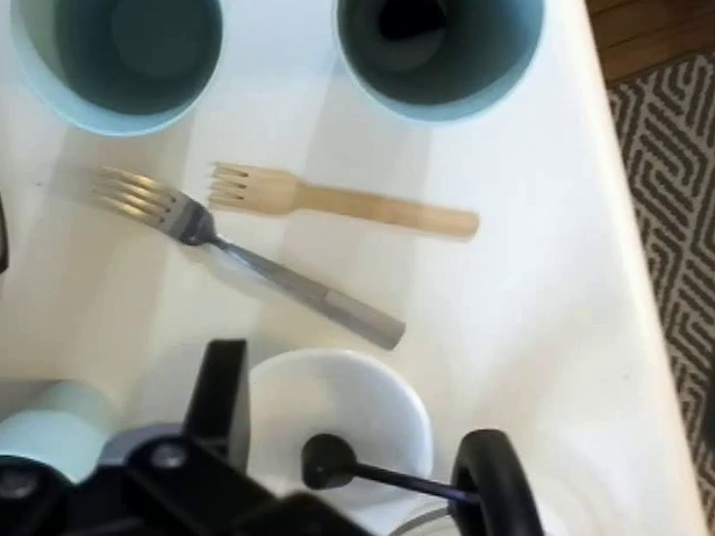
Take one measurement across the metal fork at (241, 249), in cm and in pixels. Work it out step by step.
Physical span: about 20.1 cm
Edge pixels: (93, 174), (404, 331)
Span in the image = sqrt((404 - 93)^2 + (331 - 174)^2) = 348 px
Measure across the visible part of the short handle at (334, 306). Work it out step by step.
Physical span: about 12.1 cm
Edge pixels: (217, 247), (400, 339)
Span in the image = sqrt((400 - 217)^2 + (339 - 247)^2) = 205 px
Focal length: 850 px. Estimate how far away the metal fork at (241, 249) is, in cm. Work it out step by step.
Depth = focal length * physical span / span in the image = 850 * 20.1 / 348 = 49.1 cm
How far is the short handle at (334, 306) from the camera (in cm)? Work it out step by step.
Depth = focal length * physical span / span in the image = 850 * 12.1 / 205 = 50.2 cm
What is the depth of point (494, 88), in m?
0.37
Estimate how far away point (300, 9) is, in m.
0.47
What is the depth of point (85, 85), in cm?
40.1
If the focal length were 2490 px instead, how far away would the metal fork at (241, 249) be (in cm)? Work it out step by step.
Depth = focal length * physical span / span in the image = 2490 * 20.1 / 348 = 143.8 cm
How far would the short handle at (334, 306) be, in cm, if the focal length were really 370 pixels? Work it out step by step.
Depth = focal length * physical span / span in the image = 370 * 12.1 / 205 = 21.8 cm
